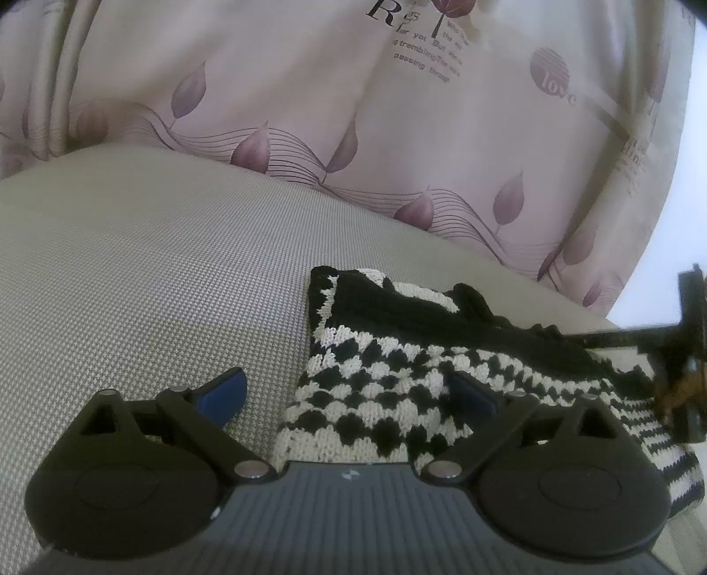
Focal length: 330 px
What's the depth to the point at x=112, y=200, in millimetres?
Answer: 247 mm
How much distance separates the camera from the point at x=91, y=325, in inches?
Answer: 5.6 in
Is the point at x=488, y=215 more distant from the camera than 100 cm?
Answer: no
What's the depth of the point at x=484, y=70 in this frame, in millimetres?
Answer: 333 mm
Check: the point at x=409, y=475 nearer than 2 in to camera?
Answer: no
